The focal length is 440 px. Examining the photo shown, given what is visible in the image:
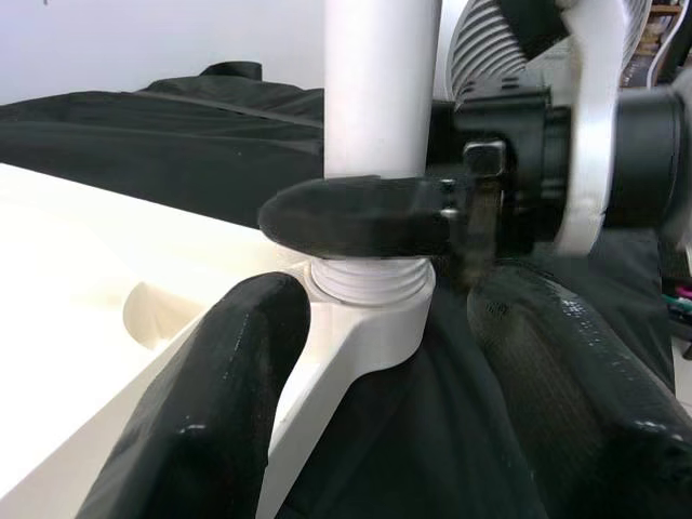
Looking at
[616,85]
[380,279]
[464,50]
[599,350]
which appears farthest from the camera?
[464,50]

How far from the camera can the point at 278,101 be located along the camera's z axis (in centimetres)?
52.4

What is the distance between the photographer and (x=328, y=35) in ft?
0.475

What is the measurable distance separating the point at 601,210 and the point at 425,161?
0.059 meters

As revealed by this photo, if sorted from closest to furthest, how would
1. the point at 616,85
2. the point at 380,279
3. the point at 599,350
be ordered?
the point at 599,350
the point at 616,85
the point at 380,279

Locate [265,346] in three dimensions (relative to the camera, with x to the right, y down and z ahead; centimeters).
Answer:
(-1.5, 1.5, 7.4)

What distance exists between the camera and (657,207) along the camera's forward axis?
12.7 centimetres

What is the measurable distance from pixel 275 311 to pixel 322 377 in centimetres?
6.7

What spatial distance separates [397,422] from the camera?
0.523 ft

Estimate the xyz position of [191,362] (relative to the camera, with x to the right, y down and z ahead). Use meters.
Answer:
(-0.023, 0.016, 0.064)

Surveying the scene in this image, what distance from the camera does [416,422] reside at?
0.160 m

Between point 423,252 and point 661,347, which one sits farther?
point 661,347

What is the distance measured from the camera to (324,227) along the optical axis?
145mm

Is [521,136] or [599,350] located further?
[521,136]

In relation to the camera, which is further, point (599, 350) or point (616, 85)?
point (616, 85)

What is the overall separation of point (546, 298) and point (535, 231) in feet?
0.248

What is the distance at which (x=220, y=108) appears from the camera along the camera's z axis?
50.5 cm

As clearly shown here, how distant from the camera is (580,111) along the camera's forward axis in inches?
4.75

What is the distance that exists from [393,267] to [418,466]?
0.069 metres

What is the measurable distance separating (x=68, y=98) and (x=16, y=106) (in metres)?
0.053

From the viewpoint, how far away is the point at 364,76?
0.458 feet

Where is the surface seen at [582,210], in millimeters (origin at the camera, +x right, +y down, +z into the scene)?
(68, -14, 129)

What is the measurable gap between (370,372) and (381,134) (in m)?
0.094
